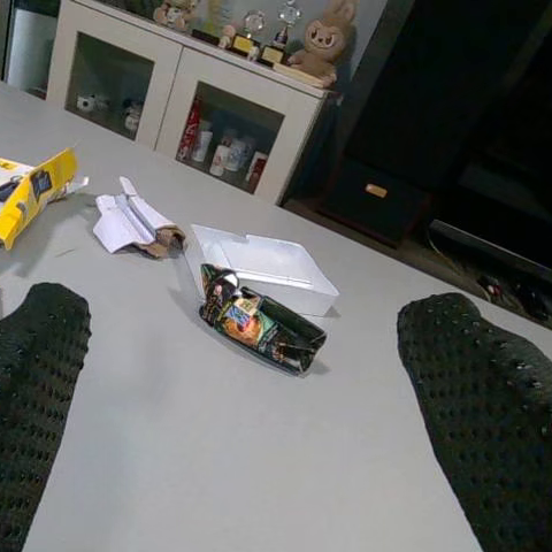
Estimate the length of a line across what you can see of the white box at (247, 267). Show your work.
True size: about 16.3 cm
Edge pixels: (184, 250), (338, 291)
Size in pixels = sqrt((338 - 184)^2 + (291 - 250)^2) = 159 px
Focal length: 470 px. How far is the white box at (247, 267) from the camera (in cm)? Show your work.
Distance from the camera = focal length * true size / size in pixels = 470 * 16.3 / 159 = 48.2 cm
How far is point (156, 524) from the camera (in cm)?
23.1
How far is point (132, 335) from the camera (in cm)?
35.4
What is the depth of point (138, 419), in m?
0.29
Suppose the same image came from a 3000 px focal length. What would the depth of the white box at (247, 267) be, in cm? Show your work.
Distance from the camera = focal length * true size / size in pixels = 3000 * 16.3 / 159 = 307.5 cm
